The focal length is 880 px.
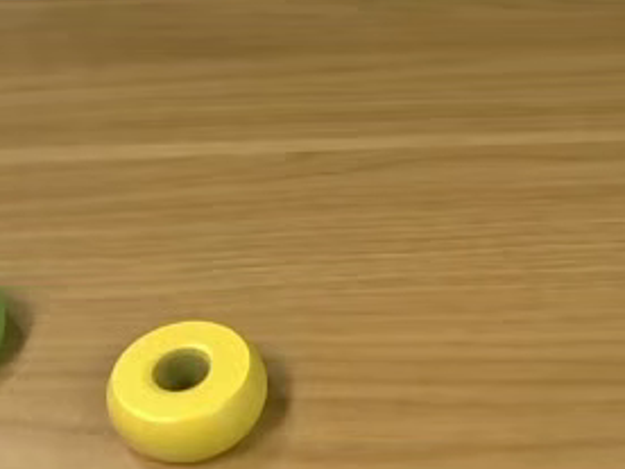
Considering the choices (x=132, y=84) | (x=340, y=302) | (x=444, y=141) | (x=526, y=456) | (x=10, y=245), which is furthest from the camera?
(x=132, y=84)

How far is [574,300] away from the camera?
1.042ft

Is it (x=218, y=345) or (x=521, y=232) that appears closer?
(x=218, y=345)

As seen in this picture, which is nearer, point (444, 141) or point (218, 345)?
point (218, 345)

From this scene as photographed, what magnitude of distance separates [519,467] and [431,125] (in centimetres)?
20.2

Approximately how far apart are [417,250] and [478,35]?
0.20 metres

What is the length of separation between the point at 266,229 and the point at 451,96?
134 millimetres

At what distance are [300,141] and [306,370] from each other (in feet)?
0.48

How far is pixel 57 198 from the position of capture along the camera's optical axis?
0.40 meters

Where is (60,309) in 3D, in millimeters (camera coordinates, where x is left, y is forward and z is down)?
(93, 340, 28)

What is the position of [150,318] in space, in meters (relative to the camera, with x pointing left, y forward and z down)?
(0.058, 0.331, 0.031)

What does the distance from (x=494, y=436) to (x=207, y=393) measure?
3.56 inches

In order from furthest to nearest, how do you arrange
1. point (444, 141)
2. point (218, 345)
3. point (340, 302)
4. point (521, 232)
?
point (444, 141)
point (521, 232)
point (340, 302)
point (218, 345)

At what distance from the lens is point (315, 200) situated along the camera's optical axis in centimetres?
38.1

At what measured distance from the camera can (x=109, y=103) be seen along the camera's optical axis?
18.22 inches

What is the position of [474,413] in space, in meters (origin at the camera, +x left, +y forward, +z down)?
(-0.053, 0.280, 0.058)

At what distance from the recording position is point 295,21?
52.3cm

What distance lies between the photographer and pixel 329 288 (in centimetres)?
33.5

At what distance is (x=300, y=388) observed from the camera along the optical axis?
0.30m

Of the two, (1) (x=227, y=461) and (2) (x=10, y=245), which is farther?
(2) (x=10, y=245)

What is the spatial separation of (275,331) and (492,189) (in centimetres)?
12.0

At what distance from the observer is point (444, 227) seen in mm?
358

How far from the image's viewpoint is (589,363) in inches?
11.50
